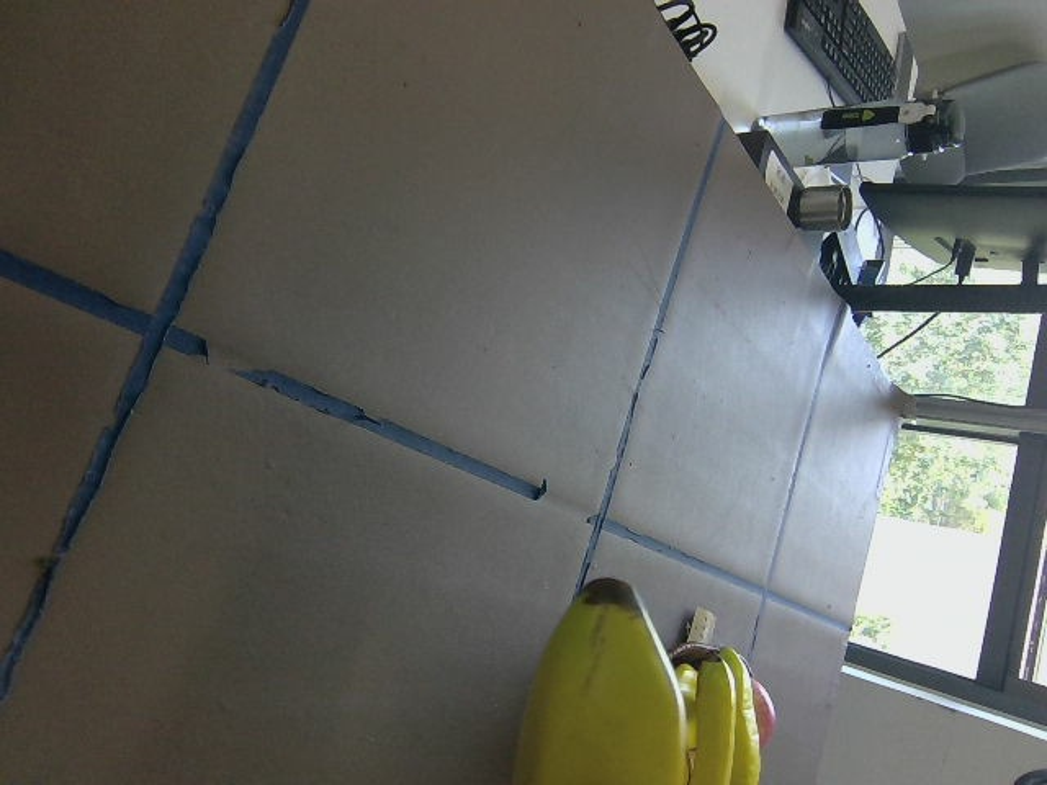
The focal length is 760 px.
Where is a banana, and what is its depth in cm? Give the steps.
Pixel: (606, 707)
Opposite edges: (534, 681), (674, 681)
Size in the image = 674 - 534 = 140 px
True size ≈ 3.3 cm
Depth = focal length * true size / size in the image = 760 * 3.3 / 140 = 17.9 cm
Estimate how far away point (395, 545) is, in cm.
46.6
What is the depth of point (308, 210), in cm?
39.5
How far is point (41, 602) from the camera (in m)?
0.319
